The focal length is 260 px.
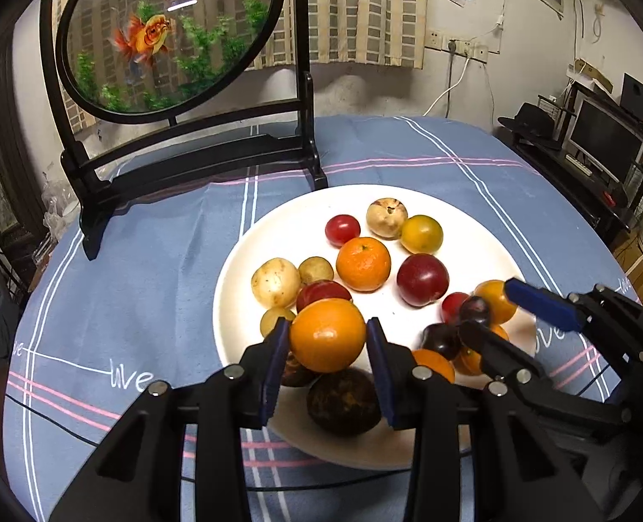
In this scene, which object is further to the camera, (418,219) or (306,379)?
(418,219)

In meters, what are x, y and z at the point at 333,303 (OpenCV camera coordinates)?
(0.005, 0.020, 0.119)

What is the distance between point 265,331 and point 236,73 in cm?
27.4

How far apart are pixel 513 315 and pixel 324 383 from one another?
0.161 m

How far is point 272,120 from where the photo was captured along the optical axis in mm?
852

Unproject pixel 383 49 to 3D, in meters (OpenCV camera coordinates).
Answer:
(0.193, -0.665, 0.596)

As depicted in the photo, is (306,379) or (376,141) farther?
(376,141)

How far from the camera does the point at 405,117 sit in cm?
46.3

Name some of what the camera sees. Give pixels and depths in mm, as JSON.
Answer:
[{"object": "orange", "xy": [326, 335], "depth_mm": 107}, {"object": "blue-clothed worktop", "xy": [157, 251], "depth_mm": 247}]

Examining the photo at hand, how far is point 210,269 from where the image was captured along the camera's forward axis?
23.0 centimetres

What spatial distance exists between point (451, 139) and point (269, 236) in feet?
1.250

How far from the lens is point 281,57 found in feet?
2.199

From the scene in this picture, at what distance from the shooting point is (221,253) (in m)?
0.245

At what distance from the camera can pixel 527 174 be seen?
0.331 metres

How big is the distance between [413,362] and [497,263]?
177 millimetres

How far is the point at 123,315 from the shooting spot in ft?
0.632

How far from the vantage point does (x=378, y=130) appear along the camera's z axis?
414 mm

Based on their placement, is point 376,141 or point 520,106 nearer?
point 376,141
